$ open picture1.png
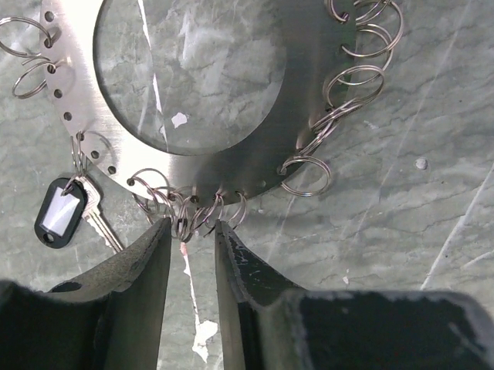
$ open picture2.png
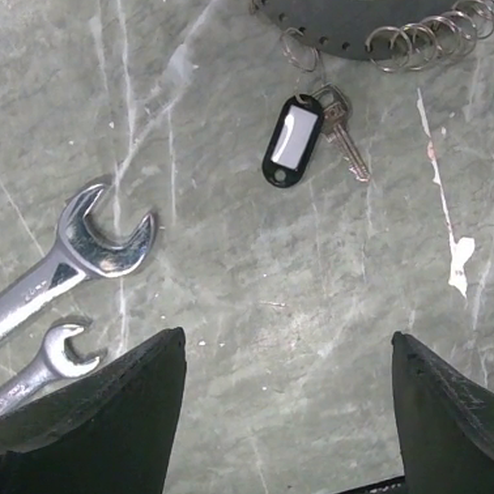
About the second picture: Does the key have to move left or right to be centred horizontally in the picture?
left
